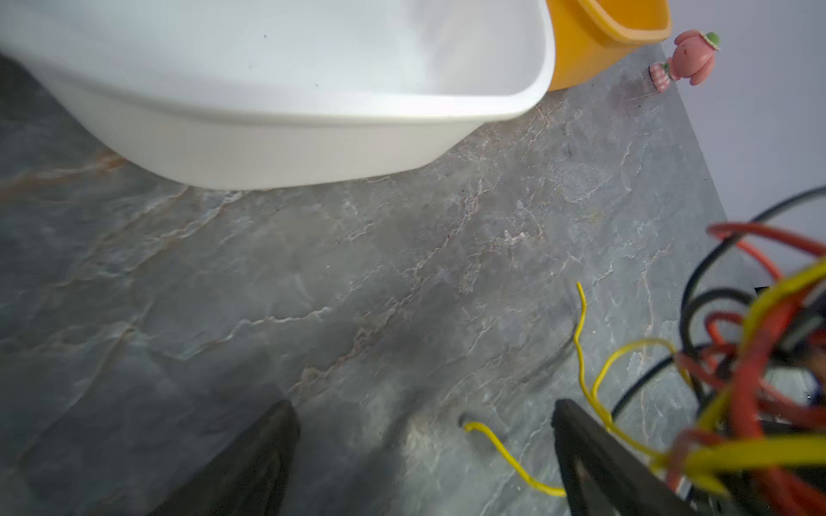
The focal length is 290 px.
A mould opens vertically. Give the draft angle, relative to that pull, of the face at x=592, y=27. 17 deg
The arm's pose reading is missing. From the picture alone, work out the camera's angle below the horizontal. 58 deg
